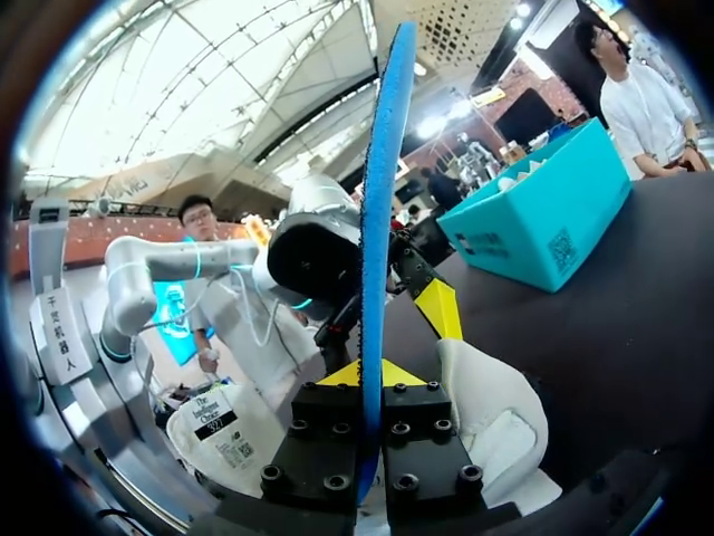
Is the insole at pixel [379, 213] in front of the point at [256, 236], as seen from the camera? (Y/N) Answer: Y
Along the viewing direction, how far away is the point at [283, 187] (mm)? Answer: 6771 millimeters
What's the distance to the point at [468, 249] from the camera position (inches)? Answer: 18.9 inches
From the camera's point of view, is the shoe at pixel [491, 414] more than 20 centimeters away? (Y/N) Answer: N
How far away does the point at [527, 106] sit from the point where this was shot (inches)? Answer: 159.3 inches
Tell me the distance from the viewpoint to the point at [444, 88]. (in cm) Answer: 495.7 centimeters
